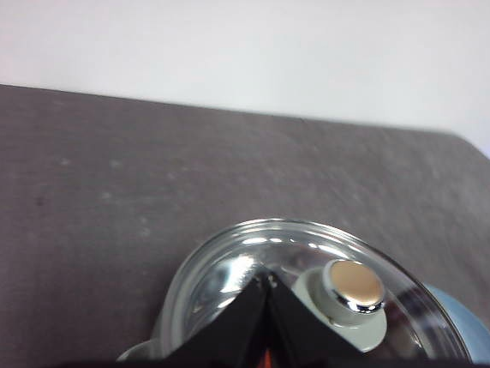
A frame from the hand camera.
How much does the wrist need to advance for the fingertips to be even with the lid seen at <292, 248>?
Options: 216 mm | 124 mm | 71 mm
216 mm

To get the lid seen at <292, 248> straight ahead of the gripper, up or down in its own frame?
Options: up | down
down

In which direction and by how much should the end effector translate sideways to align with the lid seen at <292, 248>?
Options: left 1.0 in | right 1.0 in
right 1.0 in

